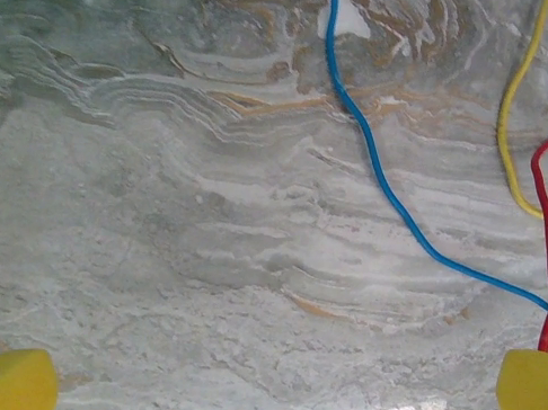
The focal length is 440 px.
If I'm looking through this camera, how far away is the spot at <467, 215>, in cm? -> 18.1 centimetres
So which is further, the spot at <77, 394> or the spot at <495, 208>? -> the spot at <495, 208>
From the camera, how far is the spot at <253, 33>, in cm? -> 16.6 centimetres
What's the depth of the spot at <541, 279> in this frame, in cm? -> 18.7 centimetres
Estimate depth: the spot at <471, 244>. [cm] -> 18.1 centimetres
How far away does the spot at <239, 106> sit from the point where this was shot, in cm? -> 16.4 centimetres
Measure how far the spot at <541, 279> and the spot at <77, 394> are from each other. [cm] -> 18.8 centimetres
